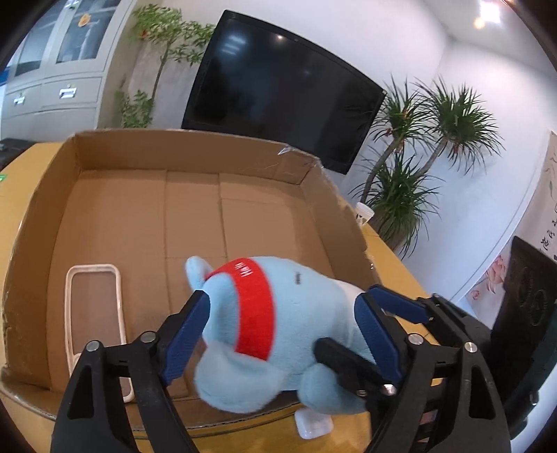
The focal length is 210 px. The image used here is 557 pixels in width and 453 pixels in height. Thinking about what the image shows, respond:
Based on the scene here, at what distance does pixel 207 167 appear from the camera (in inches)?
13.01

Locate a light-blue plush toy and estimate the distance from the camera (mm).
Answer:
[279, 328], 114 mm

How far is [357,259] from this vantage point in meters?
0.28

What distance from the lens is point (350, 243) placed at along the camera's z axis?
11.83 inches

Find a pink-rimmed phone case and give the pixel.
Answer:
(94,314)

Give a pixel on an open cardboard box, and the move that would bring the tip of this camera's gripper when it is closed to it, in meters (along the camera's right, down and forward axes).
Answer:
(195, 157), offset (-0.132, -0.158, 0.178)

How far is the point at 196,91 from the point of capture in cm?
78.1

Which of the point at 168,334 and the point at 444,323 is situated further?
the point at 444,323

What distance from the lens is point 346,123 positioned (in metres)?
1.16

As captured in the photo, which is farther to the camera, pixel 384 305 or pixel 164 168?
pixel 164 168

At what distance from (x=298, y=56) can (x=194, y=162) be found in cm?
94.5

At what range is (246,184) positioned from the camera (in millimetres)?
364

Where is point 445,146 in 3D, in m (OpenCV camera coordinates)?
(1.358, -0.724, 1.253)

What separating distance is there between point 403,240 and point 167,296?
1683mm

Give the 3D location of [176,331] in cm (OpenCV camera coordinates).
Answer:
(-4.1, 3.8, 7.3)

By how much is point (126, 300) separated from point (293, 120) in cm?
113.4

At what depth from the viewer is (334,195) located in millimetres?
336

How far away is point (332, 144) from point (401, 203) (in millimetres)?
577

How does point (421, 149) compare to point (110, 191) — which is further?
point (421, 149)

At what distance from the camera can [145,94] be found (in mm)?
823
